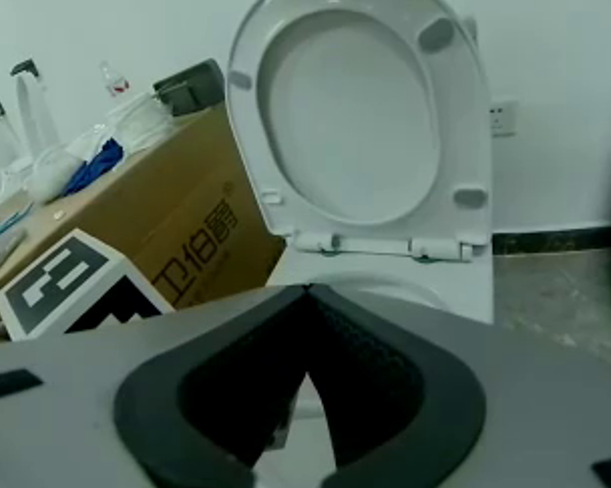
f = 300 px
* **the surface at (x=473, y=294) distance from lens (cm):** 40.5
* **depth order the surface at (x=513, y=21) vs the surface at (x=561, y=153) - farther:** surface at (x=561, y=153)
* **depth of the surface at (x=121, y=99) (cm):** 79.3
* **nearest to cam (the surface at (x=75, y=324)|the surface at (x=139, y=133)):** surface at (x=75, y=324)
* **the surface at (x=390, y=87) depth value (cm):** 31.3
* **the surface at (x=473, y=294) to the surface at (x=75, y=324) dist (cm):** 43.5
